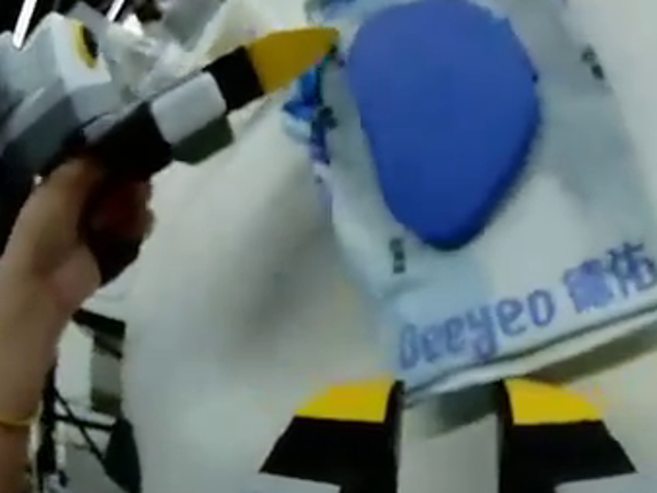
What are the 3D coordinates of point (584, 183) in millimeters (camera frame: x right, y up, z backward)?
(78, 18, -107)

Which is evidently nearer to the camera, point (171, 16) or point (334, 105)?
point (334, 105)

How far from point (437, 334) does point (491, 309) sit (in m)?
0.020

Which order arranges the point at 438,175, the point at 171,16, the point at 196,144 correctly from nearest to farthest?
the point at 438,175 < the point at 196,144 < the point at 171,16

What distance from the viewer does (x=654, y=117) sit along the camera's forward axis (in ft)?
0.344

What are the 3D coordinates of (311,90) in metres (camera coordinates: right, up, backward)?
(-0.016, 0.108, -0.277)

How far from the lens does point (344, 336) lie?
19.6cm

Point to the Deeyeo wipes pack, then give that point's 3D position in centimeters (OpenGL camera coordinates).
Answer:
[483, 183], at (5.1, 2.1, -12.8)

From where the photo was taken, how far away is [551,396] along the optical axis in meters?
0.090

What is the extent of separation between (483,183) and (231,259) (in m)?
0.233

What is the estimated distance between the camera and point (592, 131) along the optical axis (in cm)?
10.4

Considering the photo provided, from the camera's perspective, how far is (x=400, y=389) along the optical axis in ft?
0.351

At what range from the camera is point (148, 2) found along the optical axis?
8.017 ft

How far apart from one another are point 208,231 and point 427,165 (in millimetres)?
284

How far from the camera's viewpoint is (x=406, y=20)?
15.3 centimetres

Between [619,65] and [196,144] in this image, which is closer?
[619,65]

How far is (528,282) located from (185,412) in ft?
1.018

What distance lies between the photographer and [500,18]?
126 millimetres
